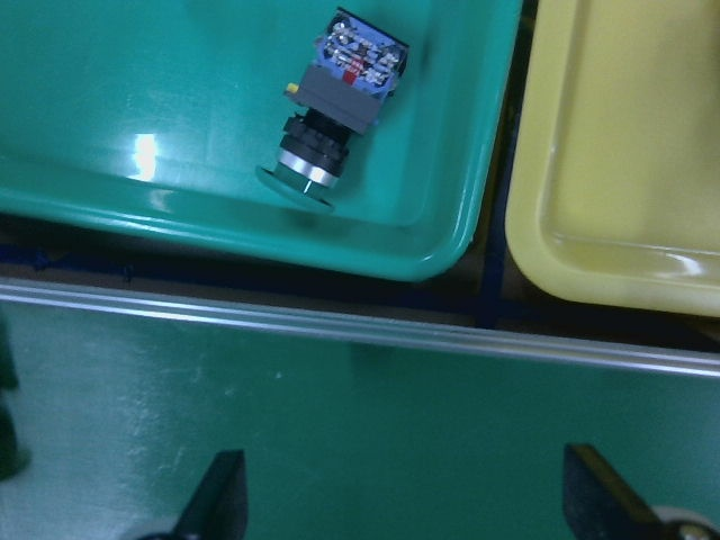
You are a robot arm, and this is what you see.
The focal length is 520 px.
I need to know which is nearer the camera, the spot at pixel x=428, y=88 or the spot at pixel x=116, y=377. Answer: spot at pixel x=116, y=377
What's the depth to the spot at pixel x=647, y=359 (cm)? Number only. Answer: 19.5
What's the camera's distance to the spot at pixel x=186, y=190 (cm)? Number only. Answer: 24.8
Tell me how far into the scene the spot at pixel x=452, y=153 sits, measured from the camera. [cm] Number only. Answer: 22.8
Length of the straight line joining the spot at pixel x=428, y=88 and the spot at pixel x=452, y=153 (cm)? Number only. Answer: 3.3
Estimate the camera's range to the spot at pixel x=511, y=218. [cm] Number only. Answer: 21.9
